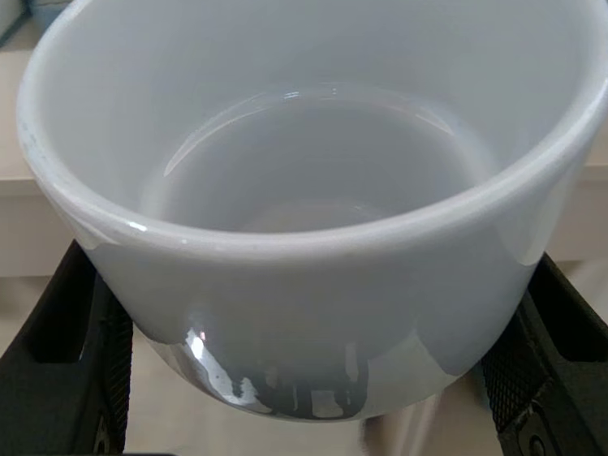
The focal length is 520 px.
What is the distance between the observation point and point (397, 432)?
659 millimetres

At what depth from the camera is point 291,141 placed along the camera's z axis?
0.431 ft

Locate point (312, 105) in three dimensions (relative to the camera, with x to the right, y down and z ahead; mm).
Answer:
(2, -31, 132)

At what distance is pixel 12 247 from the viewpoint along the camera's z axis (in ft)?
1.291

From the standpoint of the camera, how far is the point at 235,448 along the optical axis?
669mm

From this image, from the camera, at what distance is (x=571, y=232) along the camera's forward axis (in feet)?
1.434

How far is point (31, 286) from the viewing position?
0.649m

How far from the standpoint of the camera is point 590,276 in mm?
621

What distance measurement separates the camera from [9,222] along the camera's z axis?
0.378 meters

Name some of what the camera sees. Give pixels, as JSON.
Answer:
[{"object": "plain white glazed cup", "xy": [319, 180]}]
